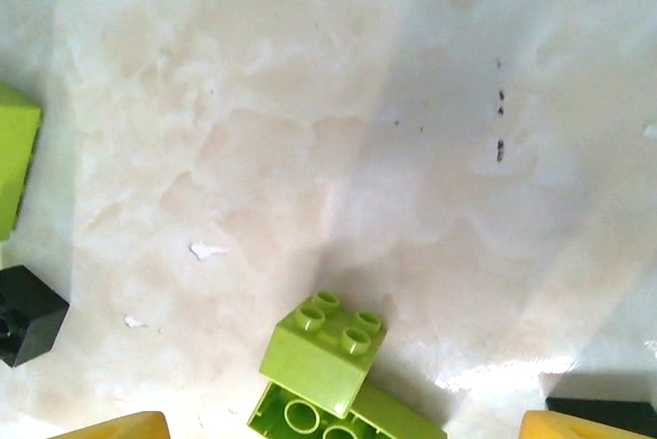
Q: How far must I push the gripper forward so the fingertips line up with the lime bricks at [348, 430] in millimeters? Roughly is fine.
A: around 41 millimeters
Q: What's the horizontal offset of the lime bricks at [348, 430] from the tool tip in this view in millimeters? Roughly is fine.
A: right by 2 millimeters
